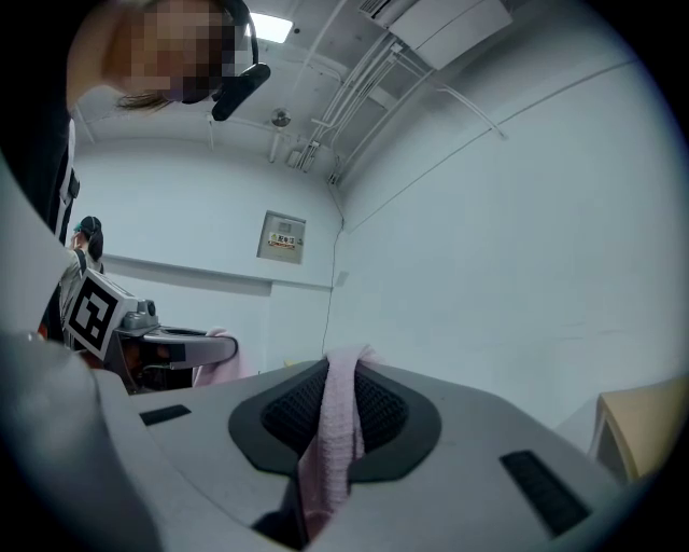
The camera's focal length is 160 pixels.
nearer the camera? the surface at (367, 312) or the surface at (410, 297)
the surface at (410, 297)
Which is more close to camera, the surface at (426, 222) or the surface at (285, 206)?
the surface at (426, 222)
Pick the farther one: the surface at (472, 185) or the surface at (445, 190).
the surface at (445, 190)
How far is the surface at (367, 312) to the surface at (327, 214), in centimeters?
roughly 136.0 centimeters
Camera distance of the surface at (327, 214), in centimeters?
roughly 203.4 centimeters
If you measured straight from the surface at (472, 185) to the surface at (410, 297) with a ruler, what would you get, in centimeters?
roughly 80.0 centimeters
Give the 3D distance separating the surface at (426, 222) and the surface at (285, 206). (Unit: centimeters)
roughly 152.1 centimeters
